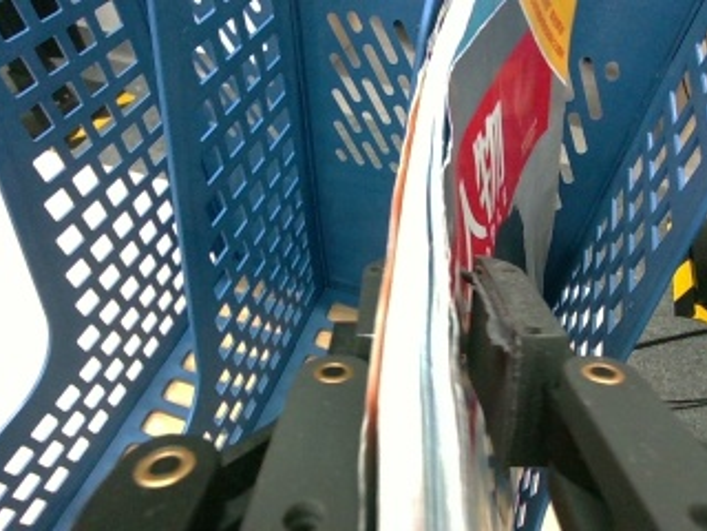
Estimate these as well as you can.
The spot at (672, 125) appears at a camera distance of 15.7 cm.
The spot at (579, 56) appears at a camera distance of 18.9 cm.
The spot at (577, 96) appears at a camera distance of 20.2 cm.
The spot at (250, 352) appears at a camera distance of 29.4 cm.
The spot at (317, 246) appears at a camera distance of 33.6 cm.
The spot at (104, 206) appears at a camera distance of 26.1 cm.
